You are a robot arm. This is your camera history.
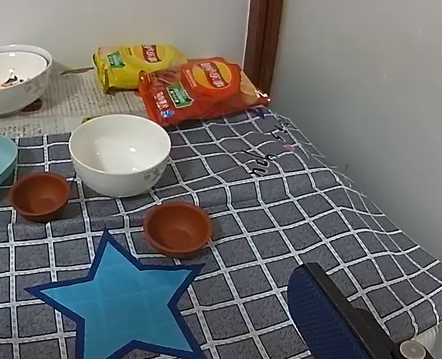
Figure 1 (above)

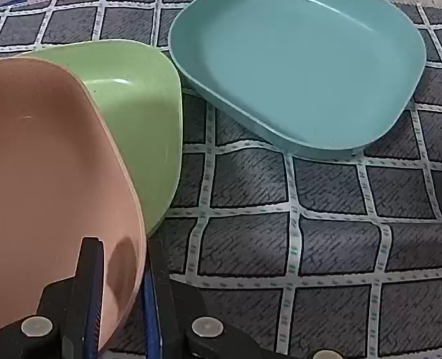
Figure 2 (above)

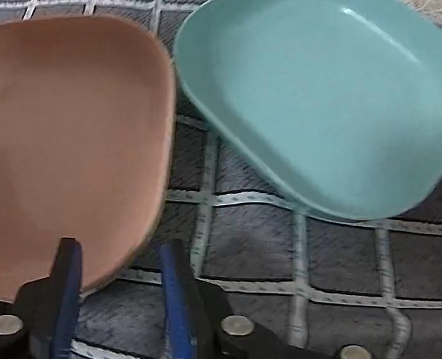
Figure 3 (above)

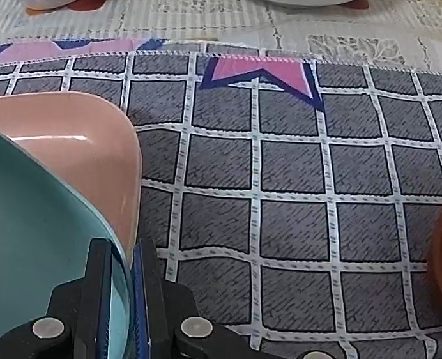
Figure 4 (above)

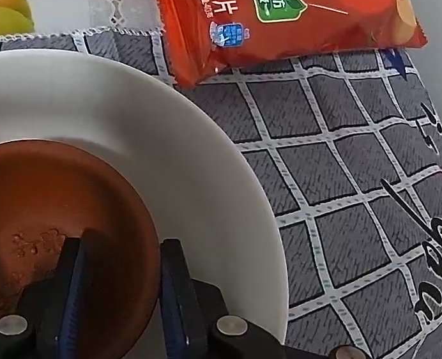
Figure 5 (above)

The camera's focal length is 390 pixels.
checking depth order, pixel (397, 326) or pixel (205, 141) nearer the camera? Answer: Pixel (205, 141)
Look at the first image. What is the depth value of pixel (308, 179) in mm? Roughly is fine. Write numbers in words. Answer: Five hundred thirty-two millimetres
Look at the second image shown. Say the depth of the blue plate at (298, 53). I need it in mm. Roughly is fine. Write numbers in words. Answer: Two hundred thirty-eight millimetres
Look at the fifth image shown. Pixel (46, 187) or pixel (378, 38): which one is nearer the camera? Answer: Pixel (46, 187)
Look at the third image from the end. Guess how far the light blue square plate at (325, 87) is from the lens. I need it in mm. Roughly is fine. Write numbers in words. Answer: One hundred ninety-eight millimetres
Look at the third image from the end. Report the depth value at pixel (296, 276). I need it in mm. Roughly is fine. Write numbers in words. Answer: One hundred forty-nine millimetres
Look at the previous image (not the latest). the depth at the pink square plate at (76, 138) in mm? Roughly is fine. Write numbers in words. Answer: Two hundred ten millimetres
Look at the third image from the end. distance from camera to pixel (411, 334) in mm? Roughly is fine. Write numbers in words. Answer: One hundred thirty-nine millimetres
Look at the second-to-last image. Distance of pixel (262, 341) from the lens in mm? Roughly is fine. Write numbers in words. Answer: One hundred sixty-one millimetres
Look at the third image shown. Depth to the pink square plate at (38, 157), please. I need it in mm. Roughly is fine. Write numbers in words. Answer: One hundred seventy millimetres
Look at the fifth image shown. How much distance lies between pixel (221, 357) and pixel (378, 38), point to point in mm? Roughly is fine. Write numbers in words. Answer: Two hundred fourteen millimetres
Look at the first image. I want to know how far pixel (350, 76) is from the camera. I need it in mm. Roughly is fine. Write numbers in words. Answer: Six hundred forty-three millimetres
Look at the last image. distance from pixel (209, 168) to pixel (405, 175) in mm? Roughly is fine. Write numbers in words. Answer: One hundred fifty-nine millimetres
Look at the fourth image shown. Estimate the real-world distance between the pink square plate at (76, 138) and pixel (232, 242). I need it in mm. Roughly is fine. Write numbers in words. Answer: One hundred three millimetres
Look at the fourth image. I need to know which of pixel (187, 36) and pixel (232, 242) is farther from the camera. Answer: Pixel (187, 36)
